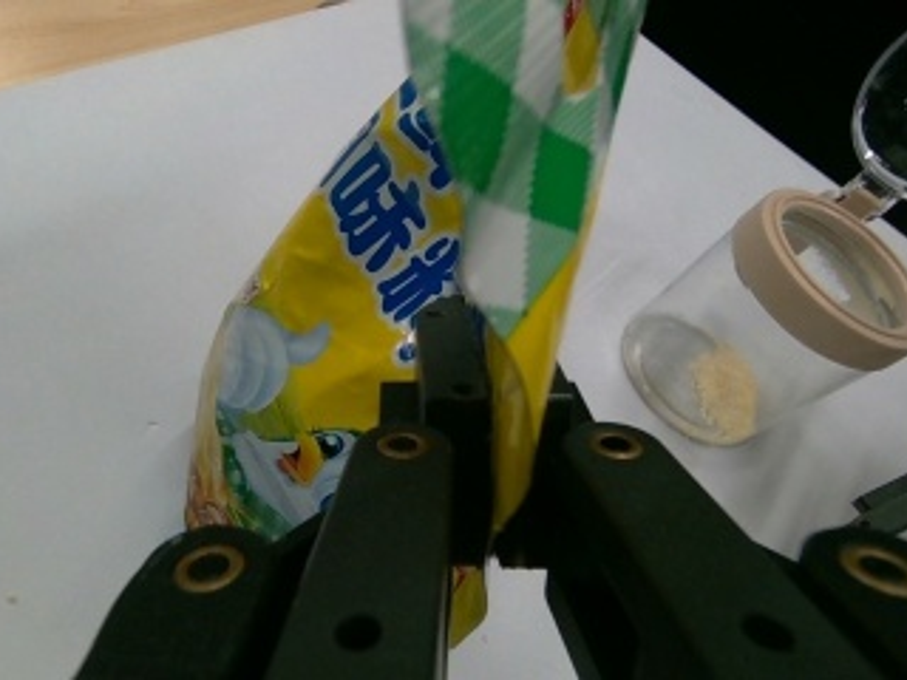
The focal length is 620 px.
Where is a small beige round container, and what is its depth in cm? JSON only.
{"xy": [795, 313], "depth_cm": 22.3}
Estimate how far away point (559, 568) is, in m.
0.08
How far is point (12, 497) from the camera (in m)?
0.18
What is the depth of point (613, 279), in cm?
33.1
